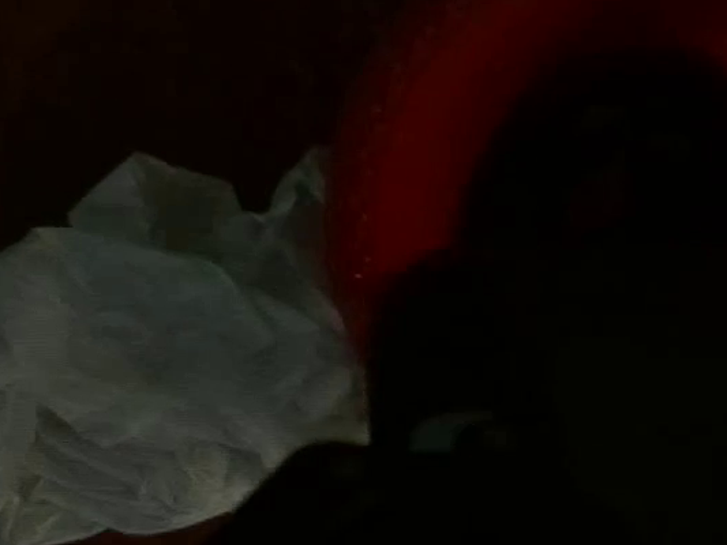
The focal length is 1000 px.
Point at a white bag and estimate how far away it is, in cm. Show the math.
Position in the image: (135, 361)
Opposite edges: (83, 201), (141, 533)
Size in the image = sqrt((141 - 83)^2 + (533 - 201)^2) = 337 px
Actual size: about 10.2 cm
Distance from the camera = focal length * actual size / size in the image = 1000 * 10.2 / 337 = 30.3 cm
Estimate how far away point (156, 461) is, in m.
0.296
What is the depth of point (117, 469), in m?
0.298
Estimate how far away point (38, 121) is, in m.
0.280
